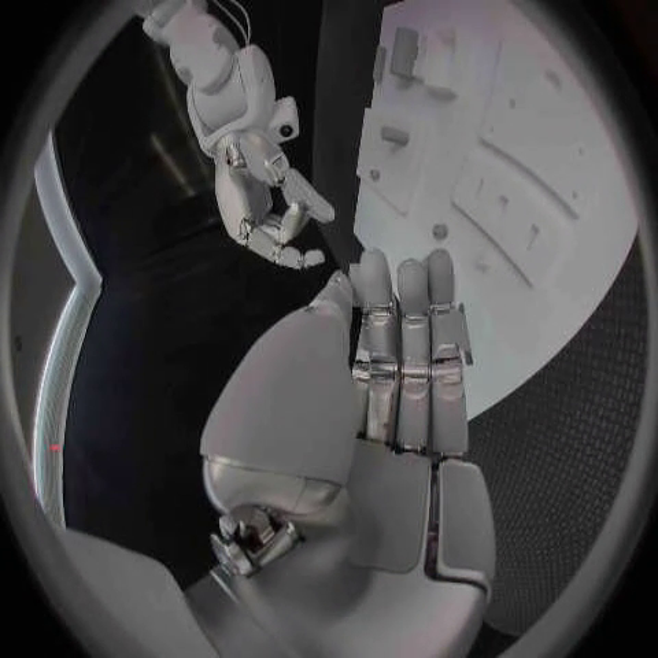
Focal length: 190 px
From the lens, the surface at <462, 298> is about 190 millimeters away.
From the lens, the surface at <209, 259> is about 1009 millimeters away.
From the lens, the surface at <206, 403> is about 617 millimeters away.
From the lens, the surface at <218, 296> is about 872 millimeters away.
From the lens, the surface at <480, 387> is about 182 millimeters away.
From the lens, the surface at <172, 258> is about 1020 millimeters away.
